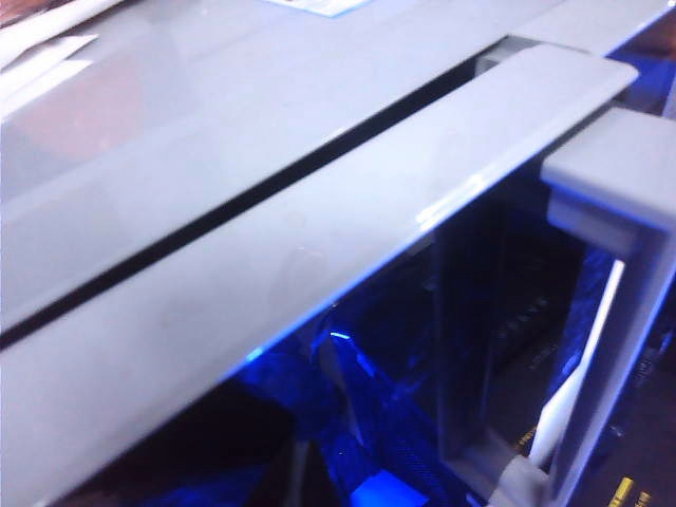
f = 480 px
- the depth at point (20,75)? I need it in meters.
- 0.177 m
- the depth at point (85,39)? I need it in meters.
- 0.198 m
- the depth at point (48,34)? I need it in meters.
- 0.197 m
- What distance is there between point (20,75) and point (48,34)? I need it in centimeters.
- 3.1 cm
